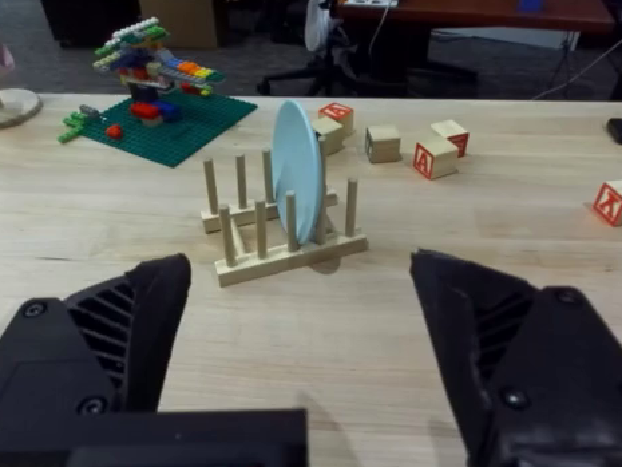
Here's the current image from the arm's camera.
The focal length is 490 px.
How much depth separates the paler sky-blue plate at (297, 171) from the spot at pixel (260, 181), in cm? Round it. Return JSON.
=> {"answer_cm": 12}
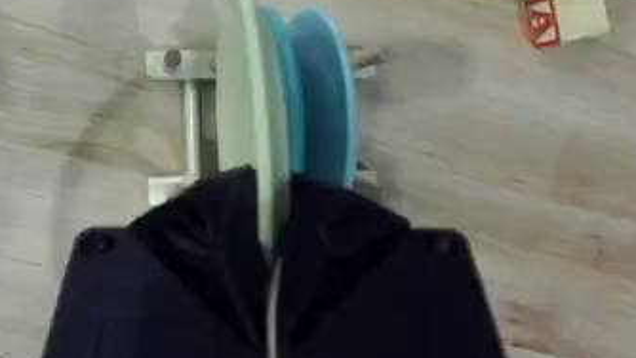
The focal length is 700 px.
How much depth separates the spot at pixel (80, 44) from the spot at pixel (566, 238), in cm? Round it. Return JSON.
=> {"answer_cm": 7}
